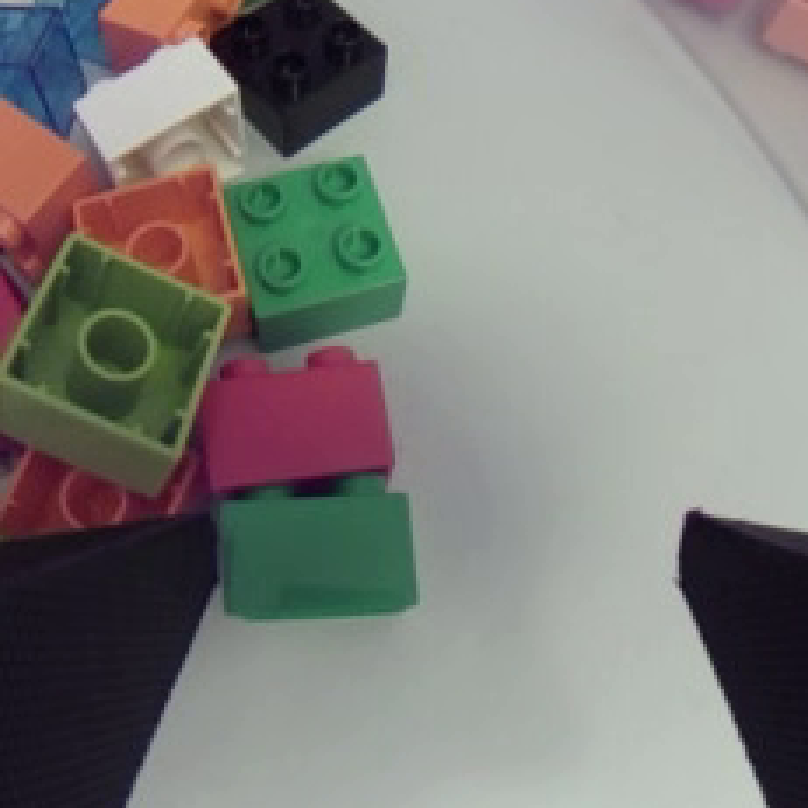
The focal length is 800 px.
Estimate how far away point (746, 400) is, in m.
0.180
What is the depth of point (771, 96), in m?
0.195
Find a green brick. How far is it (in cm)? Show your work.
Pixel: (323, 267)
Endpoints: (245, 269), (388, 236)
Size in pixels = √((388 − 245)² + (269 − 236)²) = 147 px
True size ≈ 2.9 cm
Distance from the camera = focal length × true size ÷ size in pixels = 800 × 2.9 ÷ 147 = 15.8 cm
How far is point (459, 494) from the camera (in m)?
0.163
